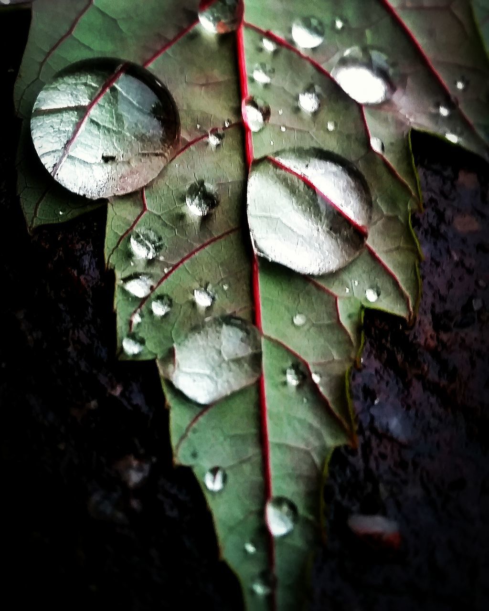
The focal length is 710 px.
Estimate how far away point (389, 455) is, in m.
0.036
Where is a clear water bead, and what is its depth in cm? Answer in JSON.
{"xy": [105, 128], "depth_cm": 3.6}
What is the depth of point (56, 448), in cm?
3.6
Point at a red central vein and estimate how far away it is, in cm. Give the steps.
Position in the image: (257, 321)
Endpoints: (240, 26), (274, 608)
Size in pixels = sqrt((274 - 240)^2 + (608 - 26)^2) = 583 px
Actual size: about 2.9 cm
Distance from the camera = focal length * actual size / size in pixels = 710 * 2.9 / 583 = 3.5 cm
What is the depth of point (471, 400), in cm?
3.6
